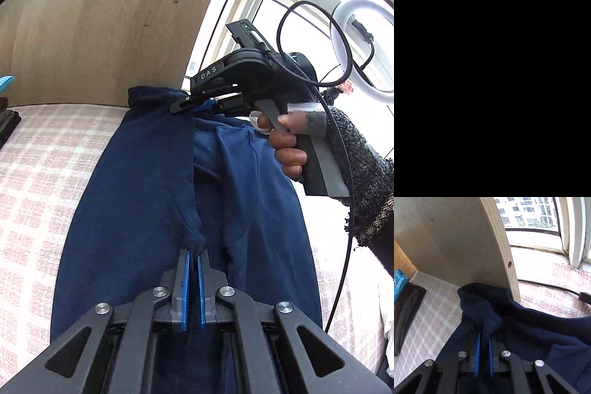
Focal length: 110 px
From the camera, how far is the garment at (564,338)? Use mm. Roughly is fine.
99 mm from the camera.
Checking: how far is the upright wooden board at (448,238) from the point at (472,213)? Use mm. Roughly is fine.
They're about 59 mm apart.
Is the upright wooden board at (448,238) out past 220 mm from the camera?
no
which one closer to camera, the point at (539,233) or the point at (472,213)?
Pretty sure it's the point at (472,213).
